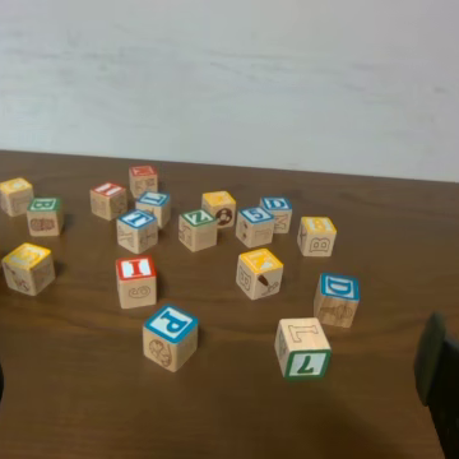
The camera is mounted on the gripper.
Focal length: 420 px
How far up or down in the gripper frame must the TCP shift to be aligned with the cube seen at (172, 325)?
The gripper's vertical error to the cube seen at (172, 325), expressed in its own frame, is 113 millimeters down.
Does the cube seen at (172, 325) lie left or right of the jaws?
With the gripper as reference, the cube seen at (172, 325) sits to the left.
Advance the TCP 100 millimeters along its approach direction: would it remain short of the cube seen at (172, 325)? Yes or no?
yes
